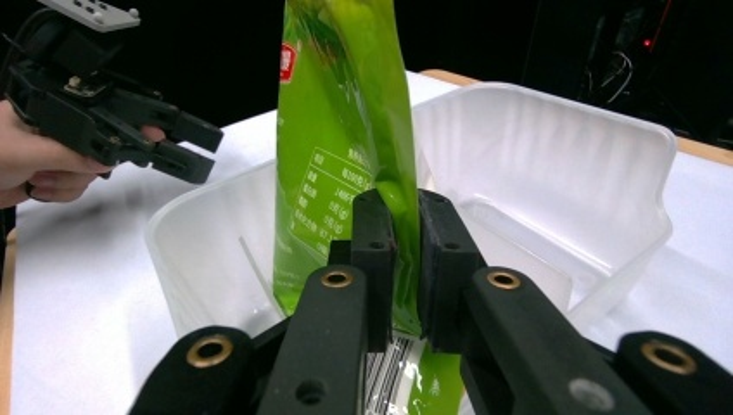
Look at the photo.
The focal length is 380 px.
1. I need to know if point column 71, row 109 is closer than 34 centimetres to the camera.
Yes.
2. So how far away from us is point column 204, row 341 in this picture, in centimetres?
5.9 centimetres.
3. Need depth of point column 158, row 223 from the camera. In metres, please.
0.172 metres.
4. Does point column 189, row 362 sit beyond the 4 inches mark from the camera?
No.
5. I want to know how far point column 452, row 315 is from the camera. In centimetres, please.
7.9 centimetres.
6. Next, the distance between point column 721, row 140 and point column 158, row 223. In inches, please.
64.6 inches.
